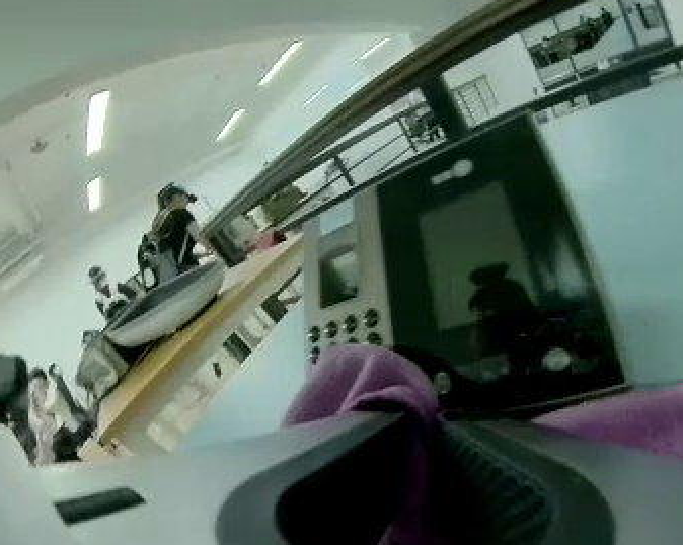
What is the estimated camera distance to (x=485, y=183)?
0.125 m

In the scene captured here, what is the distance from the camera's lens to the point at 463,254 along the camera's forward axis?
127 millimetres

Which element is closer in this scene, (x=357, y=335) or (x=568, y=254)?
(x=568, y=254)

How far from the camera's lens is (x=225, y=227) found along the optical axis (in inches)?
67.77

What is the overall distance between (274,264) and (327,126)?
0.446m

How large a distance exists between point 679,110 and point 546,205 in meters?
0.373

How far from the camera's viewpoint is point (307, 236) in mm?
207

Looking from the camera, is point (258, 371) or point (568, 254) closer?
point (568, 254)

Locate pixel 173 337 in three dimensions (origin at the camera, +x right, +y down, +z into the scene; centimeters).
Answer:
(-53.2, 20.2, 94.4)

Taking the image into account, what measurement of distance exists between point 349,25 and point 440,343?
378.4 centimetres

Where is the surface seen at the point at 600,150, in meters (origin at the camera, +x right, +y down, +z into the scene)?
(0.290, -0.141, 0.252)

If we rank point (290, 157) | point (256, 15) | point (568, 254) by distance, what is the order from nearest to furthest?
point (568, 254)
point (290, 157)
point (256, 15)

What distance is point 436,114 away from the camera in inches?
26.15

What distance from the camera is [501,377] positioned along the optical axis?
0.345ft

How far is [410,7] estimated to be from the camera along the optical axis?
3.405 meters

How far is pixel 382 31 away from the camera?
10.713ft

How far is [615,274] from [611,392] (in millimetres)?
98

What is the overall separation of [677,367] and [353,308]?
0.518 ft

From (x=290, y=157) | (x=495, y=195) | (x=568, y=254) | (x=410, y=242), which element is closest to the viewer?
(x=568, y=254)

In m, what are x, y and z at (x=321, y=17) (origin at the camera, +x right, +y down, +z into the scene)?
(-0.330, -2.494, 2.520)

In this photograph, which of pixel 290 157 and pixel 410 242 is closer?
pixel 410 242

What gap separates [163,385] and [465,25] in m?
1.064

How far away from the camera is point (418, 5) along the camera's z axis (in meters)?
3.510
